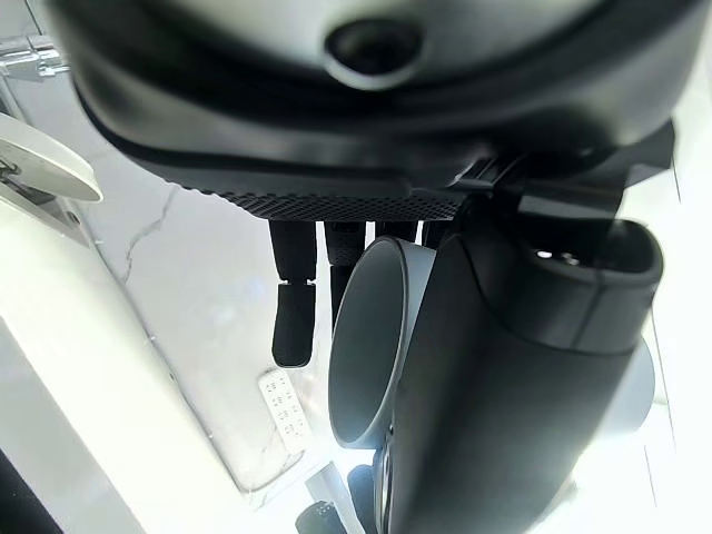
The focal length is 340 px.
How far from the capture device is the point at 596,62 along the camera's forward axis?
0.139 feet

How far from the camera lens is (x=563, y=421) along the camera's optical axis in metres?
0.063

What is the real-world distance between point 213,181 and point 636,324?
0.079 metres

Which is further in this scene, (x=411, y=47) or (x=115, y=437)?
(x=115, y=437)

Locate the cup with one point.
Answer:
[373,335]

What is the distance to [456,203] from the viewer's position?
0.303ft

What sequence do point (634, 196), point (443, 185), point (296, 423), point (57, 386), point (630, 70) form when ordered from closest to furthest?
point (630, 70)
point (443, 185)
point (57, 386)
point (296, 423)
point (634, 196)

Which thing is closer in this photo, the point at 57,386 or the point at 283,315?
the point at 283,315

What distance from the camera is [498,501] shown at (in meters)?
0.072

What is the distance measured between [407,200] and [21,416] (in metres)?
0.290

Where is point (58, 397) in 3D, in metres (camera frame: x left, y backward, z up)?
(0.209, -0.224, -0.078)

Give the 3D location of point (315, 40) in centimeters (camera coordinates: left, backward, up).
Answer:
(0.7, -4.3, 3.0)

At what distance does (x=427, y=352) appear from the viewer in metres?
0.070

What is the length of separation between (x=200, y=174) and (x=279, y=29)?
0.030 m

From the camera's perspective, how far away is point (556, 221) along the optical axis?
56mm

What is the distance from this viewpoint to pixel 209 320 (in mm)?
705

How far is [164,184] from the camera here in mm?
653

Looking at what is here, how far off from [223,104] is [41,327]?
29.9 centimetres
